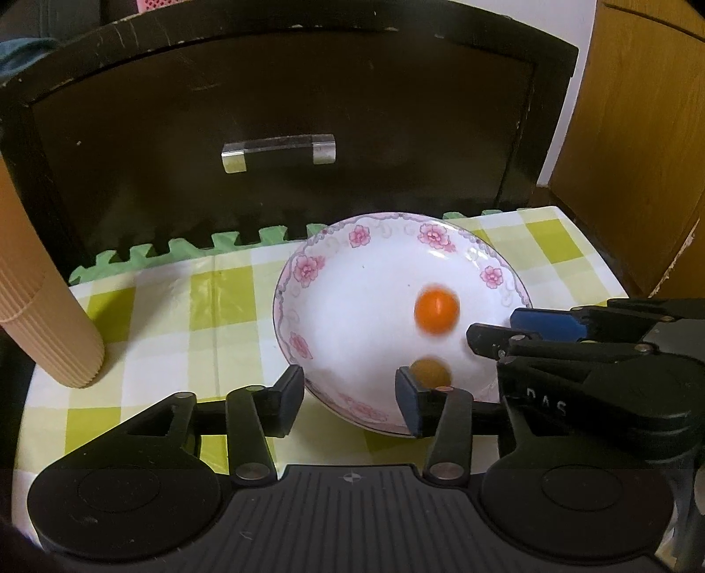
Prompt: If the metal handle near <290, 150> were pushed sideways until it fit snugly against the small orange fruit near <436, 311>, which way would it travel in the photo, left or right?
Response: right

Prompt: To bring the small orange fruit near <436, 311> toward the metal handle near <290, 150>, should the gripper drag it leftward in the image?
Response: yes

